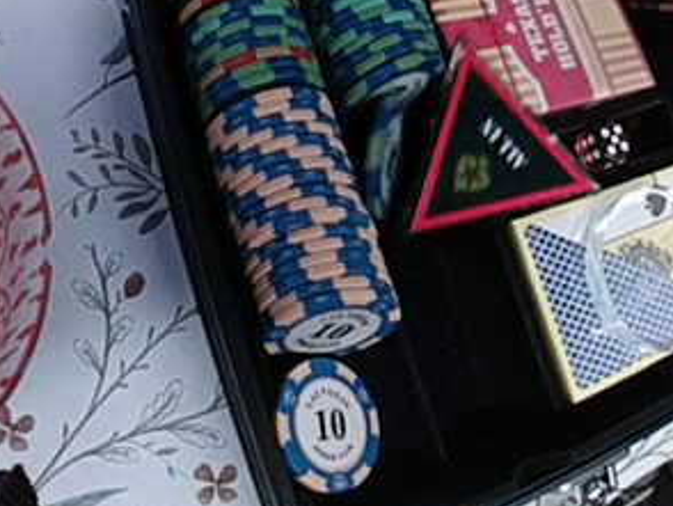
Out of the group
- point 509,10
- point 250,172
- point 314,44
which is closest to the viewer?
point 250,172

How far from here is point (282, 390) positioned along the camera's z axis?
21.5 cm

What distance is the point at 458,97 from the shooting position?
23.5cm

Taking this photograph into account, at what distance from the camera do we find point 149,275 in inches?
9.22

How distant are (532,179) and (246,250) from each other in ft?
0.306

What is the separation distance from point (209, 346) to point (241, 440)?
0.106 ft

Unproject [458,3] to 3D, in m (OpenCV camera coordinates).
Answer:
(0.044, -0.087, 0.263)

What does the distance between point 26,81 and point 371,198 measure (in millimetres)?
116

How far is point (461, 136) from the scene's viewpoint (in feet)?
0.777

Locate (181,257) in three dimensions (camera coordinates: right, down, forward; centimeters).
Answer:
(-4.8, 0.2, 23.8)

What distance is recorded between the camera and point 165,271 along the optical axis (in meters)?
0.236

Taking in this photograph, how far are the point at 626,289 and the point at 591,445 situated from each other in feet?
0.191

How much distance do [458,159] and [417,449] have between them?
0.090 meters

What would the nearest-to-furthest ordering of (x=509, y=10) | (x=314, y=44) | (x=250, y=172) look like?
(x=250, y=172)
(x=314, y=44)
(x=509, y=10)

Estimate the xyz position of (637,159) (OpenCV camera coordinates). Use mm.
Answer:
(116, -34, 284)

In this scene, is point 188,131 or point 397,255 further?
point 397,255

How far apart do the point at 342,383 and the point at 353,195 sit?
57 millimetres

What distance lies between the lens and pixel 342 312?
21.1cm

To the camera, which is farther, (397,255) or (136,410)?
(397,255)

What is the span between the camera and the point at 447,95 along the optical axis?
0.236 metres

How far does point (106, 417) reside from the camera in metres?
0.222

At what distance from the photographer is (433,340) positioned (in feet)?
0.834

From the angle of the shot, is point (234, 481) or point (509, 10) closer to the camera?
point (234, 481)
